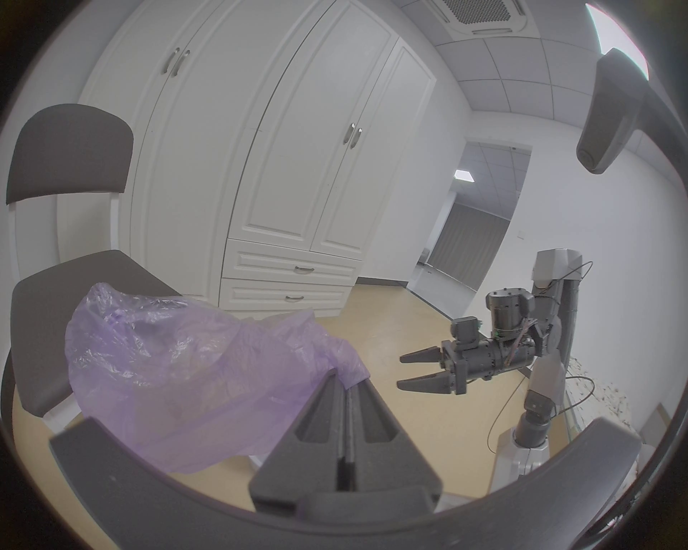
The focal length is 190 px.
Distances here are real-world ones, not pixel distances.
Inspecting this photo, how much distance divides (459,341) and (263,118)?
877mm

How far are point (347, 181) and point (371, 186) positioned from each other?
163 millimetres

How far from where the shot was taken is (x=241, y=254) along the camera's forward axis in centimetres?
74.2

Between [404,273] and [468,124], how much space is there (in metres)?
2.429

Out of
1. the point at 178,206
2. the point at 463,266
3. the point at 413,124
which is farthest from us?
the point at 463,266

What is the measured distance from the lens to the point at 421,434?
0.612m

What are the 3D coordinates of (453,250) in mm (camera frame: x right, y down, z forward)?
(3809, -898, 5871)

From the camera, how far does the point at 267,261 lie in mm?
828

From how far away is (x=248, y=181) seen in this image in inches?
24.55

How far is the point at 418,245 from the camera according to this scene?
243.6 centimetres

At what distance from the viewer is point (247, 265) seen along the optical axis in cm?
78.0

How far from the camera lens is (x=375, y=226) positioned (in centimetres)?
109.6

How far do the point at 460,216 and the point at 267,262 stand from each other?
22.470 ft

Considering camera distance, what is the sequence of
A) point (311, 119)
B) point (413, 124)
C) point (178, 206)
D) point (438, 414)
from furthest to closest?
point (413, 124), point (438, 414), point (311, 119), point (178, 206)

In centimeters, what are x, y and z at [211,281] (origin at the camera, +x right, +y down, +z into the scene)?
(-58.3, 2.2, 71.7)

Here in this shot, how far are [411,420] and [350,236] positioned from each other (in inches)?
38.83

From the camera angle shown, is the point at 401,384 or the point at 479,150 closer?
the point at 401,384

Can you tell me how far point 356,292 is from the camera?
1879 millimetres

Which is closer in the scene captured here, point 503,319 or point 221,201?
point 503,319

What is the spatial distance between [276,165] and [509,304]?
0.823 metres

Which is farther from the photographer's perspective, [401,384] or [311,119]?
[311,119]

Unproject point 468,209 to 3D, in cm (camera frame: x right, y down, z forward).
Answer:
(434.8, -232.2, 550.9)

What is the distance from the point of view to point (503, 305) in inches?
8.09
